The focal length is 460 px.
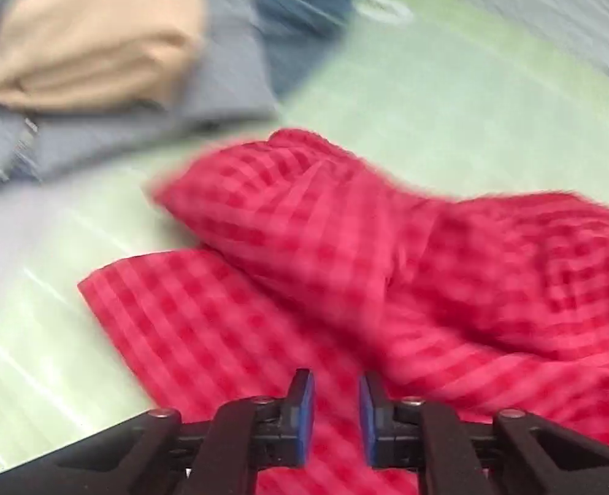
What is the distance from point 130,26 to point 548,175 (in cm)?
31.4

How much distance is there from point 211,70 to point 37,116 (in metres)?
0.133

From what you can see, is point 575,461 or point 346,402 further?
point 346,402

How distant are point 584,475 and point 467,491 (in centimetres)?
2.1

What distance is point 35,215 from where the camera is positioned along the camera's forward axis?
26.0 centimetres

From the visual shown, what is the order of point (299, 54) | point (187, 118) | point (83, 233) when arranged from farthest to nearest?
point (299, 54), point (187, 118), point (83, 233)

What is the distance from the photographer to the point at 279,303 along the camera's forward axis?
0.689 feet

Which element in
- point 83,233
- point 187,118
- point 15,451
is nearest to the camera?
point 15,451

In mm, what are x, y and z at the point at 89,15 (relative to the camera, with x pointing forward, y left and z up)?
(247, 141, 151)

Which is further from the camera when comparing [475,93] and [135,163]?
[475,93]

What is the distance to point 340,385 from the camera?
0.188 metres

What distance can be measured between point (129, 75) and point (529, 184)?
286 mm

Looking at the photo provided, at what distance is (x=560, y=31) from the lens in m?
0.429

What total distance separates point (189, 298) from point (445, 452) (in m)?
0.163

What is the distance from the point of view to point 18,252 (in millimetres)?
245

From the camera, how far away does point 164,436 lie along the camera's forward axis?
8.2 cm

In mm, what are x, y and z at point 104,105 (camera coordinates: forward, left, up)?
(271, 132, 94)

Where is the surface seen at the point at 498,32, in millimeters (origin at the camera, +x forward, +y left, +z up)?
(429, -206, 239)

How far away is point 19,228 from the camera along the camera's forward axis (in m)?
0.254

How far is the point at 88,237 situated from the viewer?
254 millimetres

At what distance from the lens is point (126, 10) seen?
24.6cm

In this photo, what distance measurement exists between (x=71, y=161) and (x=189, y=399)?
0.182 m

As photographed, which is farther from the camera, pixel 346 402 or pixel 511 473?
pixel 346 402
